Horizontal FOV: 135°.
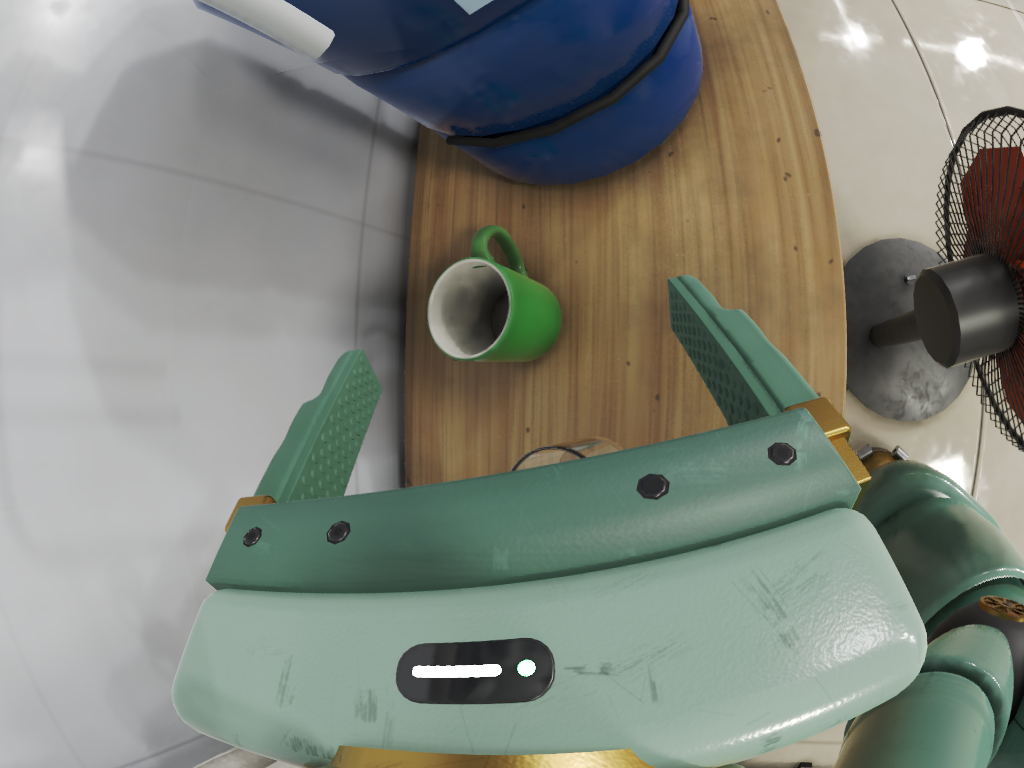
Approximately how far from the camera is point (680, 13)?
0.209 m

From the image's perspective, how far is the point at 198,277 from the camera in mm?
279

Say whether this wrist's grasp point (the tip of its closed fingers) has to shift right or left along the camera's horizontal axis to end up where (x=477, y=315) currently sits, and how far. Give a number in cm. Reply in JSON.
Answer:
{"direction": "left", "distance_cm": 3.3}

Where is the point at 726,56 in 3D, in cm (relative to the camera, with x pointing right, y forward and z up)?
(20.2, 29.1, 30.9)

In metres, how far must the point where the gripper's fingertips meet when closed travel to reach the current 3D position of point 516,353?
0.195

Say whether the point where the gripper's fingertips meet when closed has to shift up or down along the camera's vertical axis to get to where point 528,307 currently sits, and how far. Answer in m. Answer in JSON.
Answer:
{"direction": "up", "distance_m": 0.041}

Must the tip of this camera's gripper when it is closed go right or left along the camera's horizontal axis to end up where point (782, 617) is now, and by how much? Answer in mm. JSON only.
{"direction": "right", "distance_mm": 29}

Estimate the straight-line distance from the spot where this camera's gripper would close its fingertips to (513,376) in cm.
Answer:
26.1

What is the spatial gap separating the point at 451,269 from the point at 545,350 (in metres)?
0.111

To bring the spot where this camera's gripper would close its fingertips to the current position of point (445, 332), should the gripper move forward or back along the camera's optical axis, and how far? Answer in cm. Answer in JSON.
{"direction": "forward", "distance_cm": 19.9}

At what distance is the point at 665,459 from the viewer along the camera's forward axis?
62mm

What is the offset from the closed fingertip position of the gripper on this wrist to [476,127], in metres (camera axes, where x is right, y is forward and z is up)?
(-0.026, 0.119, 0.165)

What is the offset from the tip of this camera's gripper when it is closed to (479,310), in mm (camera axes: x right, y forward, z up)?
(-31, 244, 51)

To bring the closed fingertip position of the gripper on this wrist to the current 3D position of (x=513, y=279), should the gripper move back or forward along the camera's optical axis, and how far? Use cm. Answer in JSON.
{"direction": "forward", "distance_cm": 16.1}

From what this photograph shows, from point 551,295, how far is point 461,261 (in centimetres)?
9.2

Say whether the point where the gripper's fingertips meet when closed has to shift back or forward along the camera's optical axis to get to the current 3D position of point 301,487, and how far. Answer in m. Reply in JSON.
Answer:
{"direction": "back", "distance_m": 0.050}

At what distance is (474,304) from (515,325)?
0.290 feet

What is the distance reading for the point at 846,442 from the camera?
2.62 inches

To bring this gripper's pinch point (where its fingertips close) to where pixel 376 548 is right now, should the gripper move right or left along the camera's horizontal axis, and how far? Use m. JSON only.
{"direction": "left", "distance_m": 0.022}

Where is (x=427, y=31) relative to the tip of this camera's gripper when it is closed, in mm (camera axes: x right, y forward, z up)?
(-44, 13, 160)
